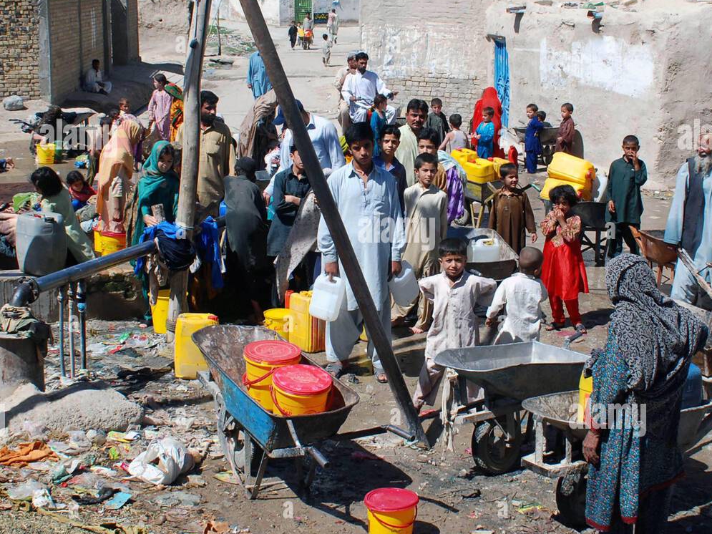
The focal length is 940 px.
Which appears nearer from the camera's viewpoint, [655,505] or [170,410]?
[655,505]

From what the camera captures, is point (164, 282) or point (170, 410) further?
point (164, 282)

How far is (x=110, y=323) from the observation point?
8311 mm

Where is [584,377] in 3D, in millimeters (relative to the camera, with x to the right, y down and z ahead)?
(1207, 583, 4939)

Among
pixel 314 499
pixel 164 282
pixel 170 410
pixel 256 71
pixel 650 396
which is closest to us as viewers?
pixel 650 396

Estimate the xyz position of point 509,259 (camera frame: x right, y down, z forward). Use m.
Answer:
(1.33, -0.07, 8.17)

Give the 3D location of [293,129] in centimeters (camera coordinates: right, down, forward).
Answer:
(-35, -77, 535)

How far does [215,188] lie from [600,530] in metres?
5.65

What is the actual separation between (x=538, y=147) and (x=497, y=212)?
22.5ft

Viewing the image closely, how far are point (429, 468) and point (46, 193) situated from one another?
14.0 ft

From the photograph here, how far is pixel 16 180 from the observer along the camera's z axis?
46.8 ft

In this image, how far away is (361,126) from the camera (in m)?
6.83

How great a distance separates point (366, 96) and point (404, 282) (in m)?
6.06

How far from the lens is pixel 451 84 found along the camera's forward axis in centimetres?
2005

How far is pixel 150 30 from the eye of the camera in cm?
3843

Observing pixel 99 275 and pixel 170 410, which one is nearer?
pixel 170 410

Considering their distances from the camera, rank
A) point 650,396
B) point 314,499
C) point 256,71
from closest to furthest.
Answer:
point 650,396 < point 314,499 < point 256,71

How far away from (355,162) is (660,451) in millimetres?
3168

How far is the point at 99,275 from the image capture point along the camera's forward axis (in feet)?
27.4

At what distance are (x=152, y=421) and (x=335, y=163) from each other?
3318 mm

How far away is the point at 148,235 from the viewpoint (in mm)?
7782

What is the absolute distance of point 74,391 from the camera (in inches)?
241

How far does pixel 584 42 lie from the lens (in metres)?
15.1
